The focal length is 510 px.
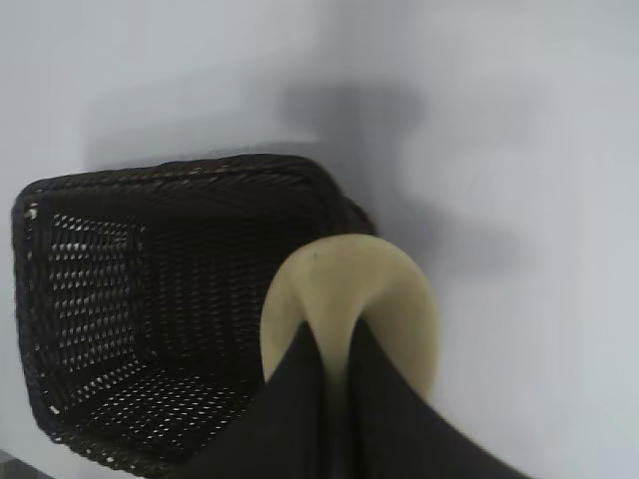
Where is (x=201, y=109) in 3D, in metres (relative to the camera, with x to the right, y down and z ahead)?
(-0.094, -0.093, 0.398)

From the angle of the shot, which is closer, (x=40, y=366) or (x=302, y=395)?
(x=302, y=395)

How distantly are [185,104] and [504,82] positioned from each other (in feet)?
0.80

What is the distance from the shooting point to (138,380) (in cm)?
39.6

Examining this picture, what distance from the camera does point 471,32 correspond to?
296 millimetres

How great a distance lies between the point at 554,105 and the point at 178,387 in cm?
31.4

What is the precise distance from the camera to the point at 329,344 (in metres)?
0.10

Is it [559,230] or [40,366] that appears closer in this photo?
[559,230]

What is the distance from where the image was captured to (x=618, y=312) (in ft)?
0.83

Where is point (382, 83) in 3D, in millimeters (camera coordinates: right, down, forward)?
(38, -91, 322)

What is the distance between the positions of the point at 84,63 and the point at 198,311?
260 millimetres

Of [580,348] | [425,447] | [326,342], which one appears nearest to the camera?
[425,447]

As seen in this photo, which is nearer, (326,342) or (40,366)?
(326,342)

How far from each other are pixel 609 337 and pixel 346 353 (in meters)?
0.21

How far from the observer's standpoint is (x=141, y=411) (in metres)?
0.36

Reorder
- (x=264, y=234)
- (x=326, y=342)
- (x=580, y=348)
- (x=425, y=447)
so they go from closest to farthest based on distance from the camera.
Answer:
(x=425, y=447) < (x=326, y=342) < (x=580, y=348) < (x=264, y=234)

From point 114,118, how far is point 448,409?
35.7 centimetres

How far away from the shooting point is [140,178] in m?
0.29

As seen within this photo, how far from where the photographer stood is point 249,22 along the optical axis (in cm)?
38.0

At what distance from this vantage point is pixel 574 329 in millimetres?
263

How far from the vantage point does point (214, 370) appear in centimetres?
38.3

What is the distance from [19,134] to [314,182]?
41.4cm

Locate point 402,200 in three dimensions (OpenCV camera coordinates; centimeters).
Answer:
(4.9, -1.7, 31.2)
